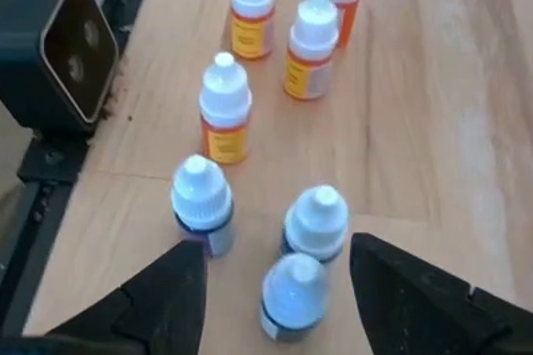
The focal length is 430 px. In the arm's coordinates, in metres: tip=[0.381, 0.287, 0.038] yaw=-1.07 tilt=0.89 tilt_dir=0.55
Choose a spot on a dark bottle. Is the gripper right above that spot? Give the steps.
Dark bottle: pixel (294, 294)
Where the gripper would land: (280, 250)
Gap right in the picture ≈ 0.004 m
Gap up in the picture ≈ -0.010 m
Picture right, in the arm's axes = (cos(yaw), sin(yaw)) = (cos(-1.07), sin(-1.07)) = (0.480, -0.877)
Picture up, in the arm's axes = (-sin(yaw), cos(yaw)) = (0.877, 0.480)
Move = gap right × picture right + gap up × picture up = 0.004 × (0.480, -0.877) + (-0.010) × (0.877, 0.480) = (-0.007, -0.008) m
Target = tip + move = (0.381, 0.287) + (-0.007, -0.008) = (0.374, 0.279) m
Distance to move = √((-0.007)² + (-0.008)²) = 0.011 m
Lined up (within 0.02 m)? 0.011 < 0.02, so yes
